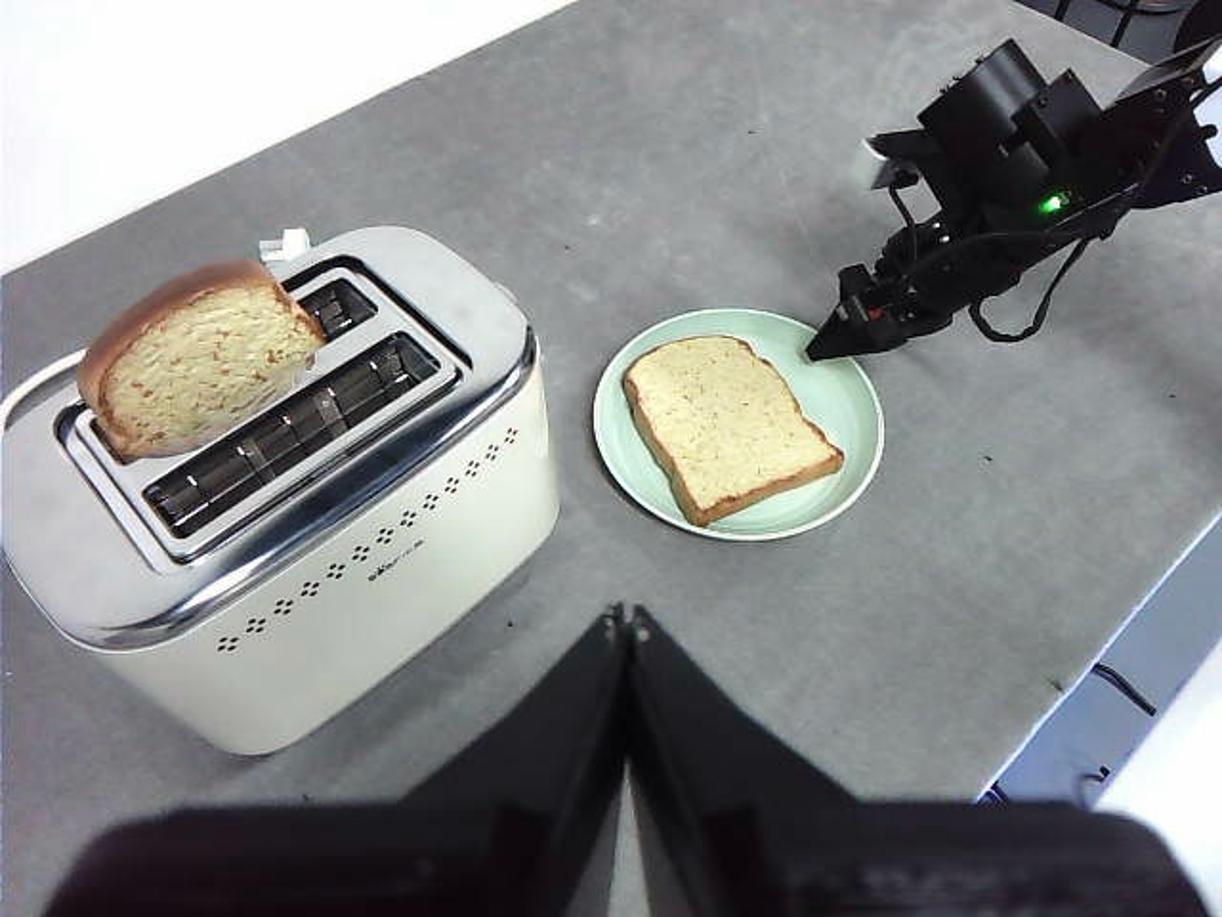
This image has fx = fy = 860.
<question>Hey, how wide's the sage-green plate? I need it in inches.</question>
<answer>The sage-green plate is approximately 8.1 inches in width.</answer>
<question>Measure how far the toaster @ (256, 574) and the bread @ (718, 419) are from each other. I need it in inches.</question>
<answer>The 3D distance between the toaster @ (256, 574) and the bread @ (718, 419) comes to 13.1 inches.</answer>
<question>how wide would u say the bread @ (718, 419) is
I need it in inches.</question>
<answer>The width of the bread @ (718, 419) is 4.3 inches.</answer>
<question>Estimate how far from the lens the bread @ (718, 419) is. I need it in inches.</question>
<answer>In this image, the depth of the bread @ (718, 419) is roughly 23.9 inches.</answer>
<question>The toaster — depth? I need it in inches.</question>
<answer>From the lens, the toaster is about 14.5 inches away.</answer>
